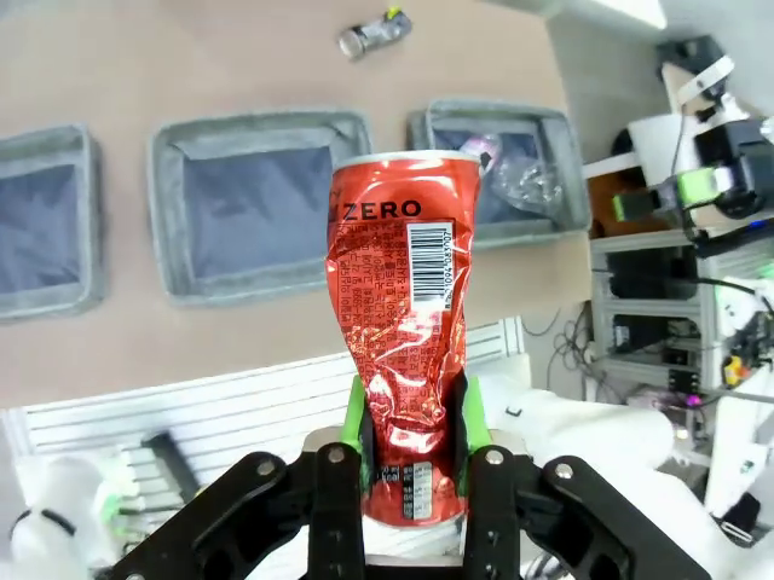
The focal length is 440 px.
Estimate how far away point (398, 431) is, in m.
0.133
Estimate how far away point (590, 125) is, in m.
2.018
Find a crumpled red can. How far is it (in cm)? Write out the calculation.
Location: (399, 328)
Edge pixels: (343, 335), (465, 340)
Apparent span = sqrt((465 - 343)^2 + (340 - 335)^2) = 122 px
Physical span ≈ 3.8 cm
Depth = focal length * physical span / apparent span = 440 * 3.8 / 122 = 13.7 cm
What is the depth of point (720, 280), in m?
1.233
